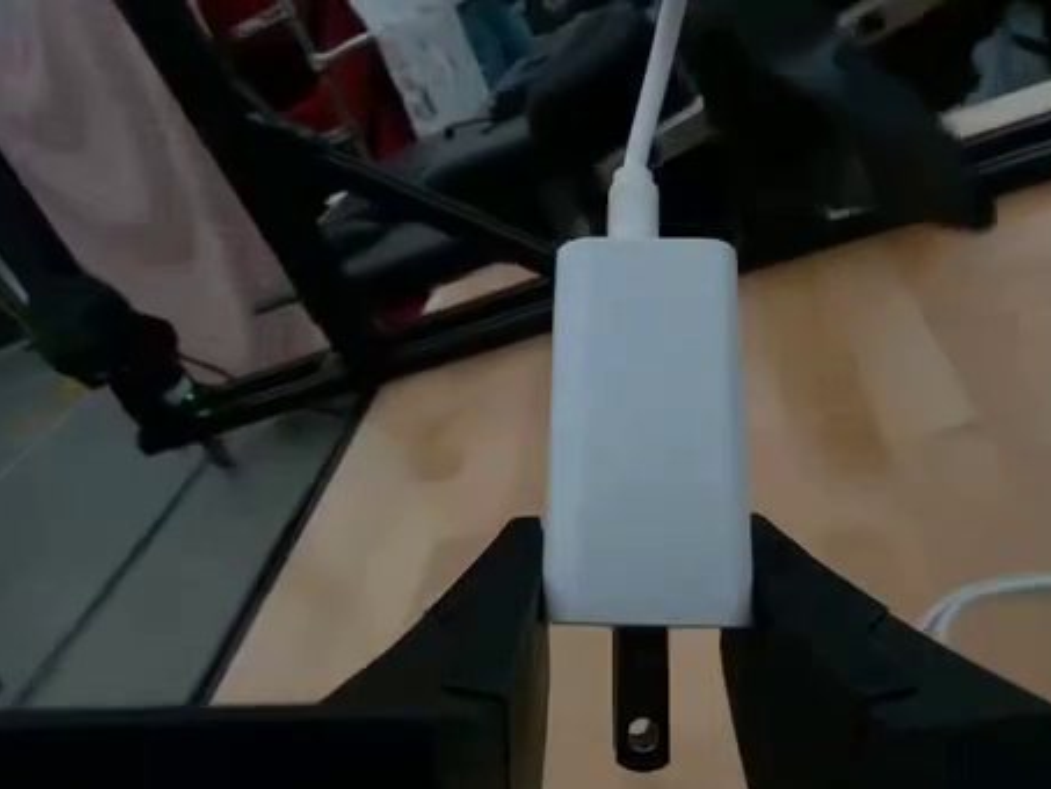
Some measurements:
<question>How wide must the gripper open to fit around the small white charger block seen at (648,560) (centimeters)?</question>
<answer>It measures about 2.2 cm.</answer>
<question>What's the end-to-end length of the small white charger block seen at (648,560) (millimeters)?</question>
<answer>Looks like 45 mm.</answer>
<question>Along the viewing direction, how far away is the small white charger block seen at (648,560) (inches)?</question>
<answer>The camera is 3.3 in from the small white charger block seen at (648,560).</answer>
